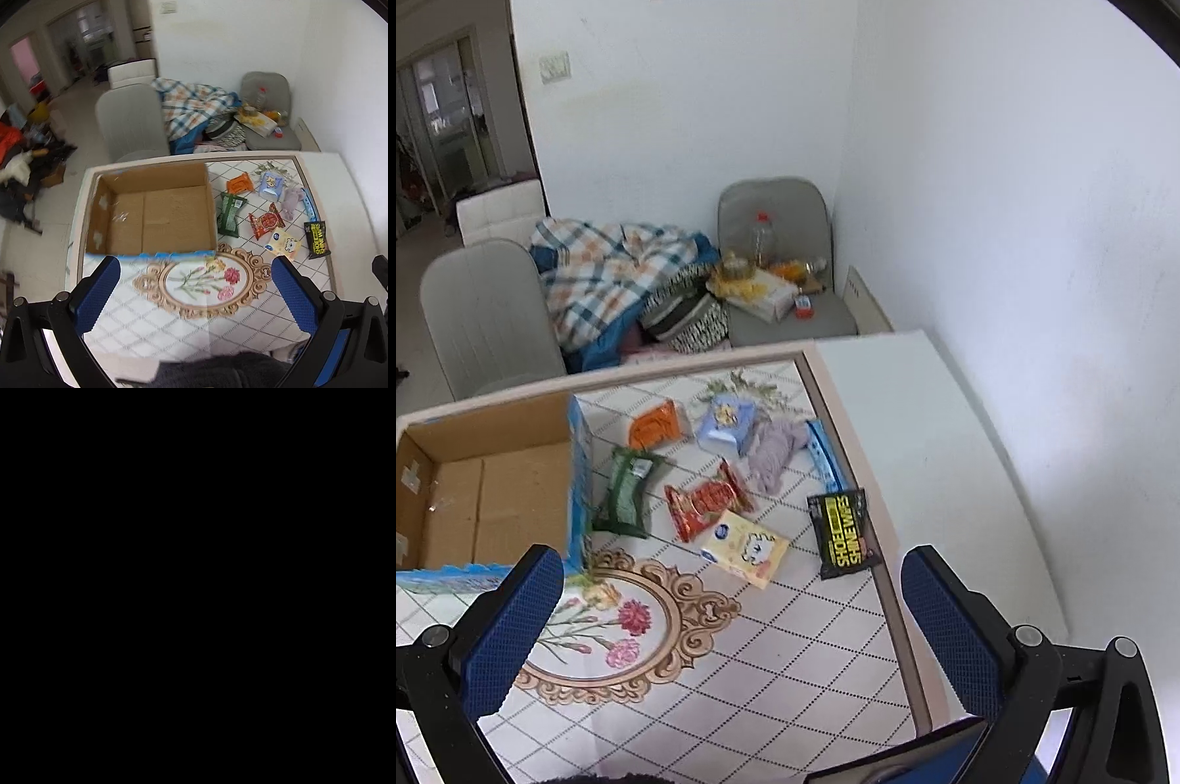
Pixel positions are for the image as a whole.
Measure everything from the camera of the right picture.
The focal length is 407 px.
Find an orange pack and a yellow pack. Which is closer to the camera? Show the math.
Orange pack: at (659, 425), depth ≈ 60.0 cm
Yellow pack: at (745, 547), depth ≈ 49.2 cm
Compare the depths: 49.2 < 60.0
Closer: yellow pack
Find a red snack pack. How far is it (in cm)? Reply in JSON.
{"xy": [706, 502], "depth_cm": 54.7}
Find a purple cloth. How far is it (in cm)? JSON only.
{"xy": [771, 455], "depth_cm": 58.7}
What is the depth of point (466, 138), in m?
2.62
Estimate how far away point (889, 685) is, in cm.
41.9
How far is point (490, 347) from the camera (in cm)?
101.4
